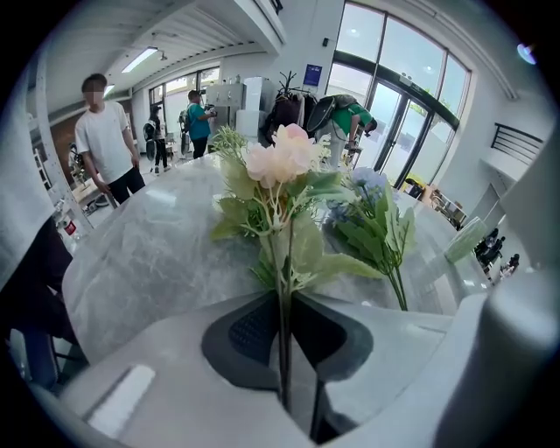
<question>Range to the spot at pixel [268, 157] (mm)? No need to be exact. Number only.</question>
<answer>90</answer>
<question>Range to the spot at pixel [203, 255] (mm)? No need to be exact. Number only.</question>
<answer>134</answer>
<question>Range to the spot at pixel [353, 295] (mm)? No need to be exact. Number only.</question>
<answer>128</answer>
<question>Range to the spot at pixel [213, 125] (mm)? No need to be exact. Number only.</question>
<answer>2249</answer>
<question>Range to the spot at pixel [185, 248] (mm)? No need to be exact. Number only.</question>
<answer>136</answer>
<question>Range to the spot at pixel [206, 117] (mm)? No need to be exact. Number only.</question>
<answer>1717</answer>
